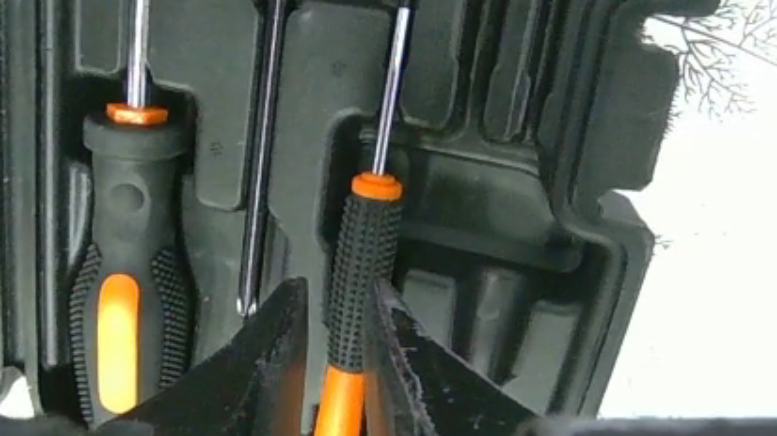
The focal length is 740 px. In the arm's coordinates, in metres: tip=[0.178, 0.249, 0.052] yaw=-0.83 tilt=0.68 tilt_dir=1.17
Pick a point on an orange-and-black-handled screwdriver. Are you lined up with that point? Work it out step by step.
Orange-and-black-handled screwdriver: at (365, 245)
Going straight down, the gripper lands at: (361, 268)
Gap right in the picture ≈ 0.001 m
Gap up in the picture ≈ 0.006 m
Picture right, in the arm's axes = (cos(yaw), sin(yaw)) = (cos(-0.83), sin(-0.83)) = (0.675, -0.738)
Picture up, in the arm's axes = (-sin(yaw), cos(yaw)) = (0.738, 0.675)
Move = gap right × picture right + gap up × picture up = 0.001 × (0.675, -0.738) + 0.006 × (0.738, 0.675) = (0.005, 0.003) m
New position = tip + move = (0.178, 0.249) + (0.005, 0.003) = (0.183, 0.252) m
Distance to move = √(0.005² + 0.003²) = 0.006 m
Lined up (within 0.02 m)? 0.006 < 0.02, so yes
